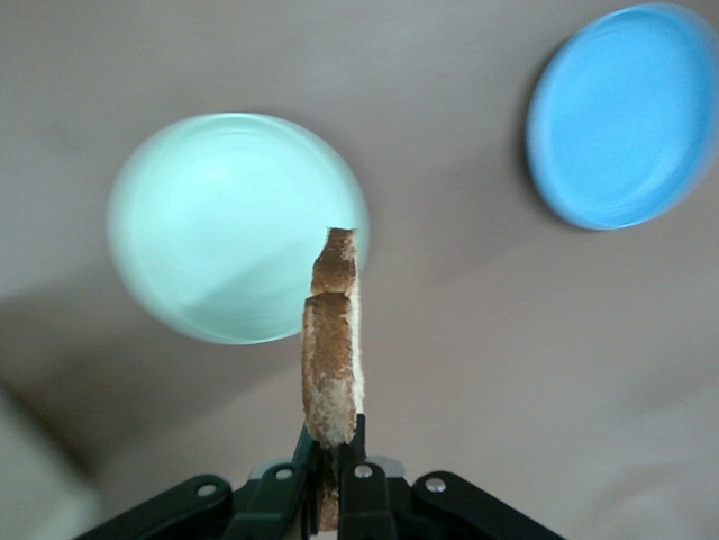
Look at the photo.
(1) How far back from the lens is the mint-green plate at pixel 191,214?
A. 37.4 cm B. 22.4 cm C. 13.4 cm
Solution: A.
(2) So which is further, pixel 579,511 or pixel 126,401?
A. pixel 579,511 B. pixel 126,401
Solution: A.
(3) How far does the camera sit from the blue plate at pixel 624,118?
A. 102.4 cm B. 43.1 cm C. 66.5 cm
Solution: B.
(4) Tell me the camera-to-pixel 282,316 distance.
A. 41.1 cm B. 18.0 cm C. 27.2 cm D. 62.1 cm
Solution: A.
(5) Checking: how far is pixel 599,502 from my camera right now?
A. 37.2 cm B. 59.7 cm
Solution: B.
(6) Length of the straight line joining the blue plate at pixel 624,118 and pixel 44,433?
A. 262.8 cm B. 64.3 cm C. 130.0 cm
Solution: B.
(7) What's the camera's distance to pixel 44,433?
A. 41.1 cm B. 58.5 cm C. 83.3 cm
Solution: A.
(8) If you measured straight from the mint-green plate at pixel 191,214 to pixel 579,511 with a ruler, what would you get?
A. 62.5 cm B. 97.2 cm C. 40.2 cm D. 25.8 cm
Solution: A.
